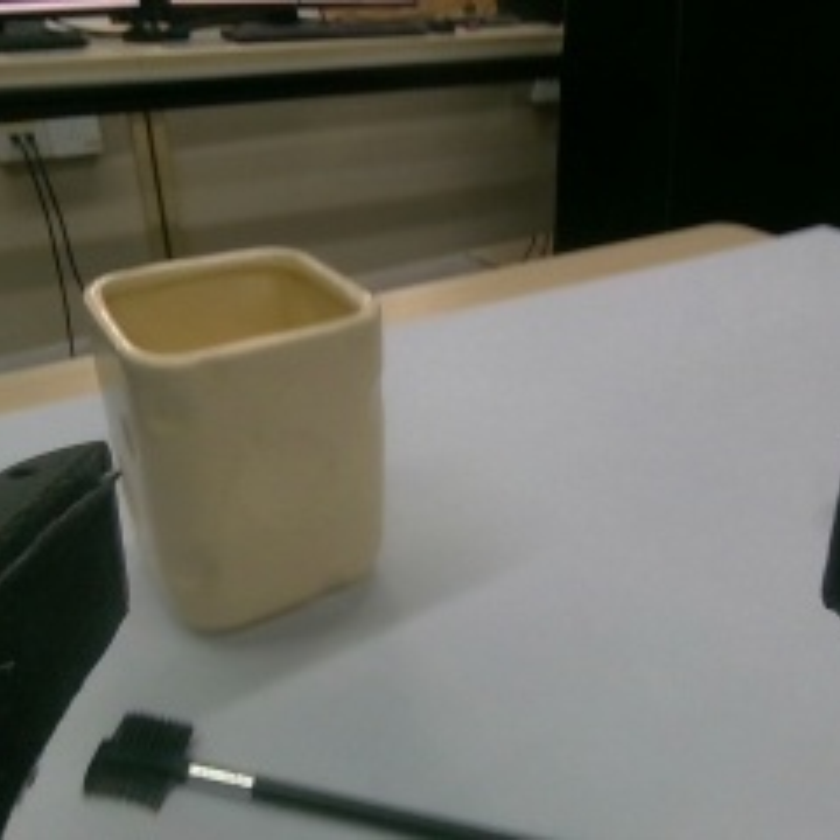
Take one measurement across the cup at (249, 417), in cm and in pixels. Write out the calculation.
Physical span ≈ 13.1 cm
Edge pixels: (223, 256), (282, 612)
Span in pixels = sqrt((282 - 223)^2 + (612 - 256)^2) = 361 px
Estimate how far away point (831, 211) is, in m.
1.205
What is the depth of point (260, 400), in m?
0.223
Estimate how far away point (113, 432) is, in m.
0.263
